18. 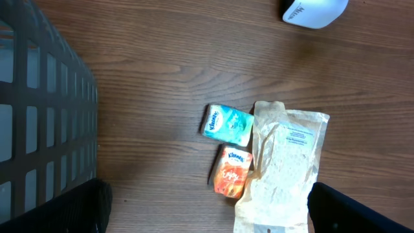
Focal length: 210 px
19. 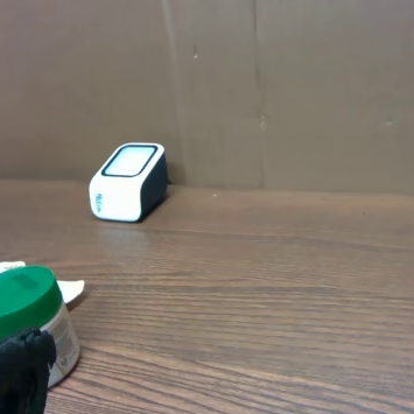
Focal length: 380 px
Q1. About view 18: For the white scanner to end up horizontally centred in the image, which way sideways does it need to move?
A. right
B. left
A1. B

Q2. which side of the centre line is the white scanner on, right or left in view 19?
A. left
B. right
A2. A

